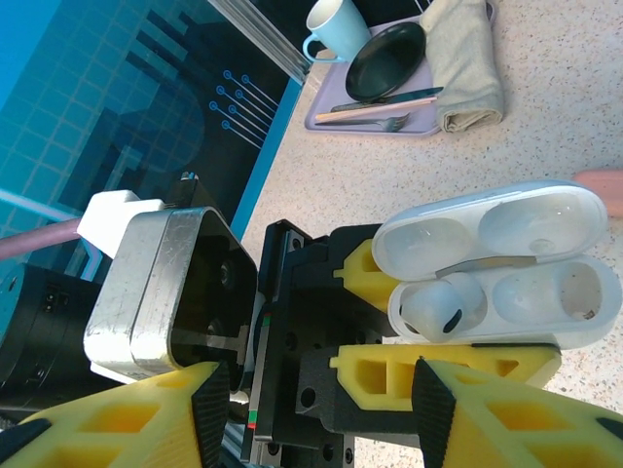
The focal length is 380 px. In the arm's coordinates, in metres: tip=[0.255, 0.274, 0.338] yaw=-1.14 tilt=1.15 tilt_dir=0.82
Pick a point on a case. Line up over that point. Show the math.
Case: at (506, 283)
Spot straight below the gripper: (381, 394)
Error right in the image ≈ 0.040 m
Error up in the image ≈ 0.025 m
Image right, in the arm's axes = (cos(yaw), sin(yaw)) = (cos(-1.14), sin(-1.14)) = (0.418, -0.909)
Image up, in the arm's axes = (-sin(yaw), cos(yaw)) = (0.909, 0.418)
Move = error right · image right + error up · image up = 0.040 · (0.418, -0.909) + 0.025 · (0.909, 0.418) = (0.039, -0.026) m
New position = tip + move = (0.255, 0.274) + (0.039, -0.026) = (0.294, 0.248) m
Length of the move = √(0.039² + (-0.026)²) = 0.047 m
Lined up already (within 0.02 m)? 0.047 ≥ 0.02, so no
